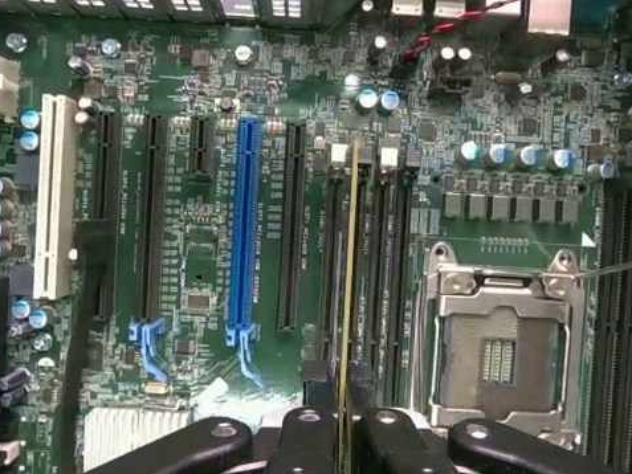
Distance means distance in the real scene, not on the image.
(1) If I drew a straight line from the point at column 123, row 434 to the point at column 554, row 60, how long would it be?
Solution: I'd say 9.8 inches.
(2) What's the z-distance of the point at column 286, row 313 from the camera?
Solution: Close to 9.1 inches.
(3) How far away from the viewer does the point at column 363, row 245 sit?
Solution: About 9.1 inches.
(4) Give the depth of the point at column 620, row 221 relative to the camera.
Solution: Maybe 9.3 inches.
